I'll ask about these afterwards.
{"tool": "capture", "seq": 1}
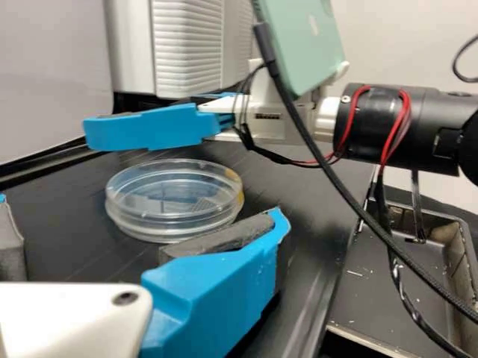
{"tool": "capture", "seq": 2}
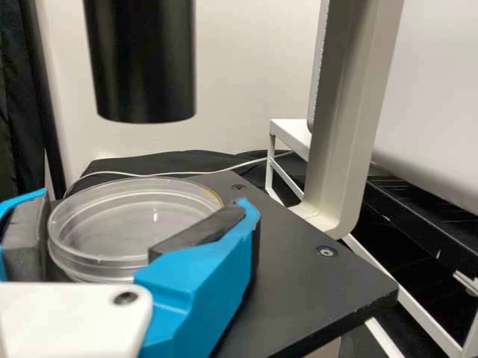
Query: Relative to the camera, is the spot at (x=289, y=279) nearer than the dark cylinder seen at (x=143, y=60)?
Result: no
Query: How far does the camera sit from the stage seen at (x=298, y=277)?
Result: approx. 169 mm
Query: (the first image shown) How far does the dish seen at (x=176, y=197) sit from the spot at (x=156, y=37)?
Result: approx. 232 mm
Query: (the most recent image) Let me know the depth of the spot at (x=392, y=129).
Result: approx. 318 mm
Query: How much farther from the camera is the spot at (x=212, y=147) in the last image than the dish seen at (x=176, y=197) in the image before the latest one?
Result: 645 mm
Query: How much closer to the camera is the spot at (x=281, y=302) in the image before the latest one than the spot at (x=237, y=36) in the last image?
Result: 636 mm
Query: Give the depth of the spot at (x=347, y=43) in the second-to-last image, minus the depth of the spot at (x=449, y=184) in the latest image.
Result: 355 mm
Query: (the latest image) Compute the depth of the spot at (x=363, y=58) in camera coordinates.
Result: approx. 201 mm
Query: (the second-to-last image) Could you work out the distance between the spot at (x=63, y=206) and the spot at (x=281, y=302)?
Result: approx. 165 mm
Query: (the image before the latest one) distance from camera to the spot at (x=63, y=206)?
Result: approx. 234 mm
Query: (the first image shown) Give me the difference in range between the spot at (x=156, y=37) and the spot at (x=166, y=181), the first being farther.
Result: approx. 129 mm
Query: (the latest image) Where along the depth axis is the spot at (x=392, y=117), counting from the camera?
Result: approx. 317 mm
